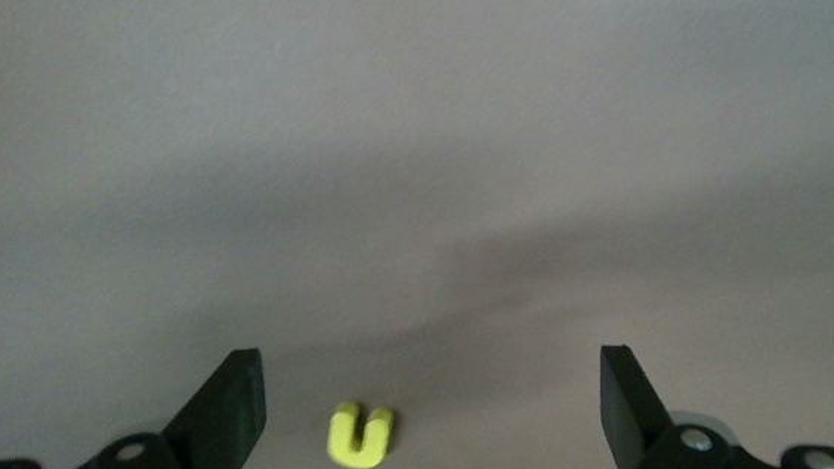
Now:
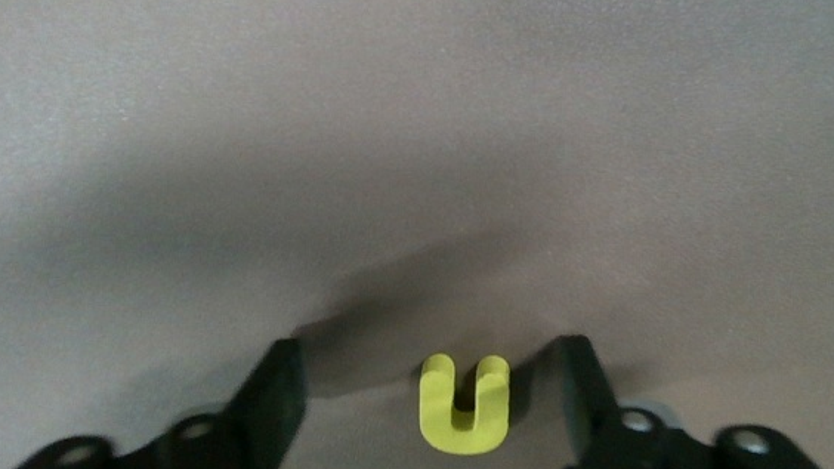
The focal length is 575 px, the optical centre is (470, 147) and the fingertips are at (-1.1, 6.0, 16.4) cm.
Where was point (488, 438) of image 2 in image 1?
[371, 460]
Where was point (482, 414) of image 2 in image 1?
[368, 444]
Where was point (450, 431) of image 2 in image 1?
[347, 451]
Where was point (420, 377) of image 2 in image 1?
[332, 416]
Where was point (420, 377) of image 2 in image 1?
[332, 416]
